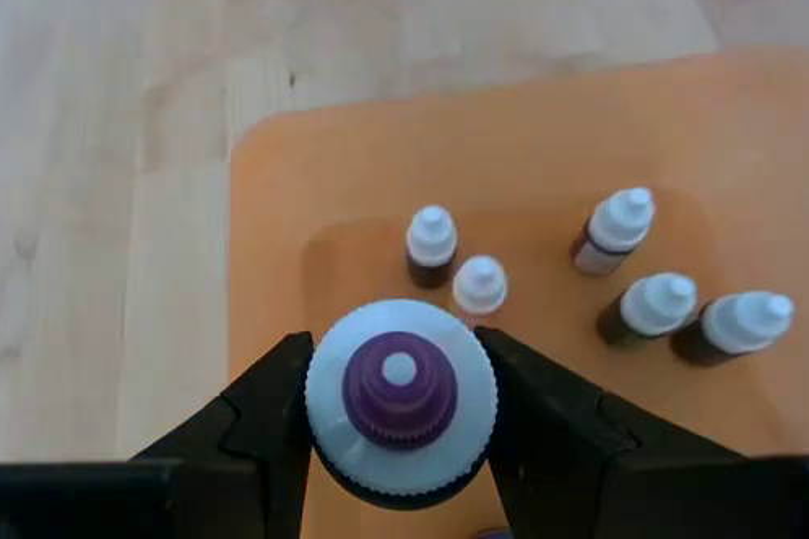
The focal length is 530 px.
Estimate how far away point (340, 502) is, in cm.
18.2
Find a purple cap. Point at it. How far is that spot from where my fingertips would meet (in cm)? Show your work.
Where the fingertips would meet: pixel (387, 343), depth ≈ 11.0 cm
Purple cap: pixel (397, 382), depth ≈ 7.6 cm
Forward = object depth - fingertip depth = 7.6 - 11.0 = -3.4 cm
Right of the fingertips ≈ -0.2 cm
Down from the fingertips ≈ 0.0 cm
Straight-line distance = √(forward² + right² + down²) = √((-3.4)² + (-0.2)² + 0.0²) = 3.4 cm
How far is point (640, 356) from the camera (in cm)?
18.7
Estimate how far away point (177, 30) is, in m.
0.28
